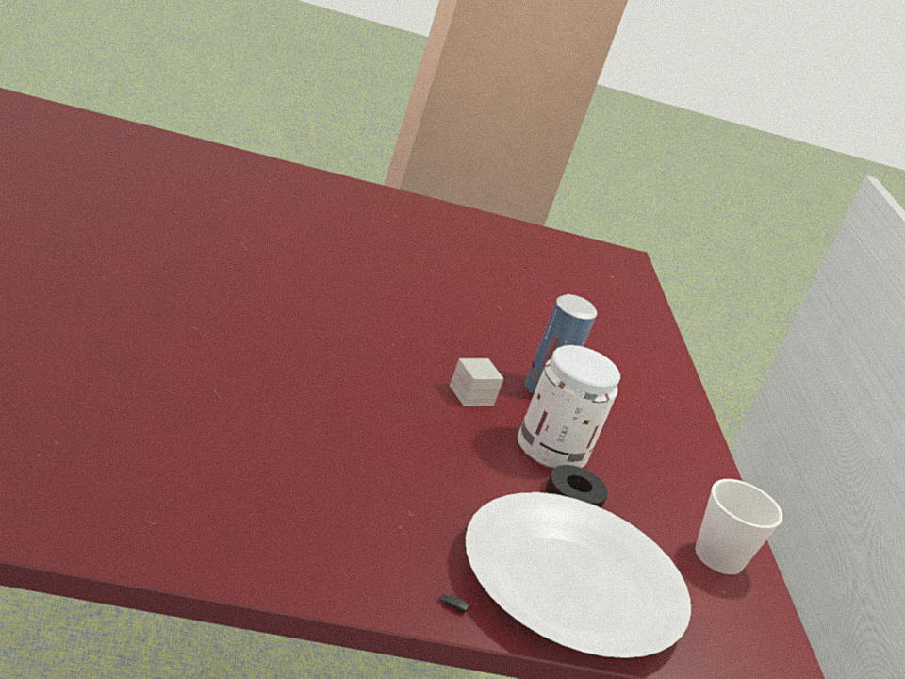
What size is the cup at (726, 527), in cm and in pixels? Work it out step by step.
Actual size: about 10.5 cm
Edges: (701, 559), (758, 489)
Size in the image = sqrt((758 - 701)^2 + (559 - 489)^2) = 90 px
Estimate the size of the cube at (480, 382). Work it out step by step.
Actual size: about 6.5 cm
Edges: (451, 382), (501, 382)
Size in the image = 501 - 451 = 50 px
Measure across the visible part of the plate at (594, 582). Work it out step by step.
Actual size: about 24.4 cm
Edges: (471, 521), (685, 628)
Size in the image = sqrt((685 - 471)^2 + (628 - 521)^2) = 239 px
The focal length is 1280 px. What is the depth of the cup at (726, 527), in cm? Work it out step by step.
Depth = focal length * actual size / size in the image = 1280 * 10.5 / 90 = 149.3 cm
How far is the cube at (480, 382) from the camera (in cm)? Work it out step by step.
Depth = focal length * actual size / size in the image = 1280 * 6.5 / 50 = 166.4 cm
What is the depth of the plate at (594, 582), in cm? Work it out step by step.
Depth = focal length * actual size / size in the image = 1280 * 24.4 / 239 = 130.7 cm
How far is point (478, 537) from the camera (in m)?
1.336
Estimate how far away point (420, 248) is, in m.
1.930
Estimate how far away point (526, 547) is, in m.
1.372
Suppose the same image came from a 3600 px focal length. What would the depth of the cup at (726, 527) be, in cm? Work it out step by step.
Depth = focal length * actual size / size in the image = 3600 * 10.5 / 90 = 420.0 cm
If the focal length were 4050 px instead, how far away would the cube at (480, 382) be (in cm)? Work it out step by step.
Depth = focal length * actual size / size in the image = 4050 * 6.5 / 50 = 526.5 cm
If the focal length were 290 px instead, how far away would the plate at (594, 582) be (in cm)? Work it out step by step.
Depth = focal length * actual size / size in the image = 290 * 24.4 / 239 = 29.6 cm
